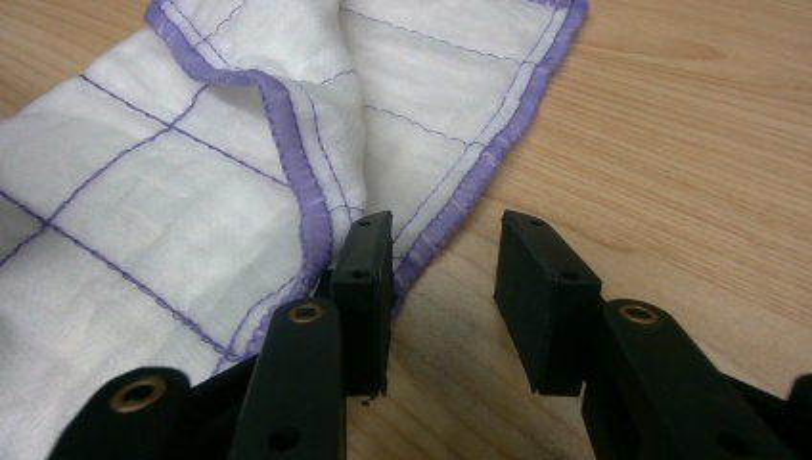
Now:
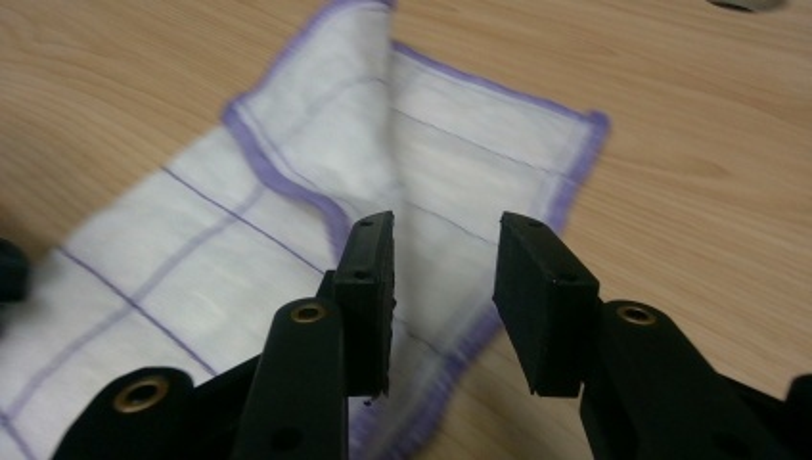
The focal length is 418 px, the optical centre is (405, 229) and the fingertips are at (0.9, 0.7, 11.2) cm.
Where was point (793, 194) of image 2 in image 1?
[794, 72]
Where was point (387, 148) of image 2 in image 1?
[338, 36]
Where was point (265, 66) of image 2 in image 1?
out of view
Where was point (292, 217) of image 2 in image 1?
[233, 121]
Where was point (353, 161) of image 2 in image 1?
[297, 49]
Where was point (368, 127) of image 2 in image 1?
[314, 10]
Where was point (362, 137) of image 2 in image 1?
[307, 21]
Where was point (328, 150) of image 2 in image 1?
[267, 37]
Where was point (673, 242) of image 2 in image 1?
[656, 130]
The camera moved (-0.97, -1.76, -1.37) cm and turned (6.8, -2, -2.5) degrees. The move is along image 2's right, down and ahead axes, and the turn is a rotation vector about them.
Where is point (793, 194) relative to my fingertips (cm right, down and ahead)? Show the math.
Same point in image 1: (794, 72)
Lens distortion: small
Corrected for the turn = (794, 72) rotated by (-6.8, 2, 2.5) degrees = (813, 139)
Disparity in y = 139 - 194 = -55 px
Pixels from centre = 139 - 229 = -90 px
Depth = (focal length × move down - pixels from centre × move ahead) / disparity = (418 × (-1.76) - (-90) × (-1.37)) / (-55) = (-735.68 - 123.3) / (-55) = -858.98 / (-55) = 15.6 cm
Right of the camera ≈ 14.7 cm
Down from the camera ≈ -1.3 cm
From the fingertips = (right, down, depth) - fingertips = (14.7, -1.3, 15.6) - (0.9, 0.7, 11.2) = (13.8, -2.0, 4.4) cm
If I closed now, would that point be between the fingertips? no
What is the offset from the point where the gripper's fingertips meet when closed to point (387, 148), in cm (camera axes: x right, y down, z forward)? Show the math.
Same point in image 1: (338, 36)
Lens distortion: small
Corrected for the turn = (338, 36) rotated by (-6.8, 2, 2.5) degrees = (363, 92)
Disparity in y = 92 - 148 = -56 px
Pixels from centre = 92 - 229 = -137 px
Depth = (focal length × move down - pixels from centre × move ahead) / disparity = (418 × (-1.76) - (-137) × (-1.37)) / (-56) = (-735.68 - 187.69) / (-56) = -923.37 / (-56) = 16.5 cm
Right of the camera = (x - centre x) × depth / focal length = (387 - 405) × 16.5 / 418 = -0.7 cm
Down from the camera = (y - centre y) × depth / focal length = (148 - 229) × 16.5 / 418 = -3.2 cm
From the fingertips = (right, down, depth) - fingertips = (-0.7, -3.2, 16.5) - (0.9, 0.7, 11.2) = (-1.6, -3.9, 5.3) cm
If I closed now, would that point be between the fingertips? no
